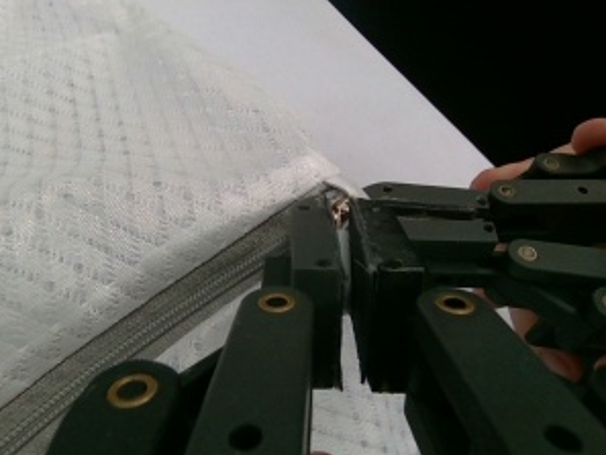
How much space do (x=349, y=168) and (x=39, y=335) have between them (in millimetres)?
180

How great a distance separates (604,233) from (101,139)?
0.17 meters

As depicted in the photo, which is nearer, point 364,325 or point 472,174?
point 364,325

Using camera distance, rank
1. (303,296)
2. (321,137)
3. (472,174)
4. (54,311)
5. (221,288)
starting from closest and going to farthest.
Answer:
1. (303,296)
2. (54,311)
3. (221,288)
4. (321,137)
5. (472,174)

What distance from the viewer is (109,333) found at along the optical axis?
0.361ft

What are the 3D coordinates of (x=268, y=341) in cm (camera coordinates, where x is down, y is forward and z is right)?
(1.7, 6.5, -0.5)

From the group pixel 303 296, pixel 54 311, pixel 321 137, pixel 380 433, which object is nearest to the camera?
pixel 303 296

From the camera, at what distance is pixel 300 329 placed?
0.221ft

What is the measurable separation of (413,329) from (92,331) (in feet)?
0.26

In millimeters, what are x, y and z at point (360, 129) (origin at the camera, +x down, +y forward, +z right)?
(-61, 276, 35)

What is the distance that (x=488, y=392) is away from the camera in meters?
0.05

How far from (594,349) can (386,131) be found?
7.87 inches

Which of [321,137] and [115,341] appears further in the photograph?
[321,137]

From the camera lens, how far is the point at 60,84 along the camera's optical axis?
0.560 ft

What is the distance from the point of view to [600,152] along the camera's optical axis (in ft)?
0.47

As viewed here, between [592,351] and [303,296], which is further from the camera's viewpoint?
[592,351]

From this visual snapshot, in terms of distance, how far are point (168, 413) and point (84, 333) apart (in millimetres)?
63

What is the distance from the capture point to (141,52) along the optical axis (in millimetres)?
206

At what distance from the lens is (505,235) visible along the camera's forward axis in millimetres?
132

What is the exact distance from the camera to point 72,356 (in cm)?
10.2

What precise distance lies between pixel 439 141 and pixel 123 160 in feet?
0.78

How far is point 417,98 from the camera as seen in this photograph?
13.60 inches

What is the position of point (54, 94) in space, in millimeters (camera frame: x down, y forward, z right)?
(-51, 166, -95)
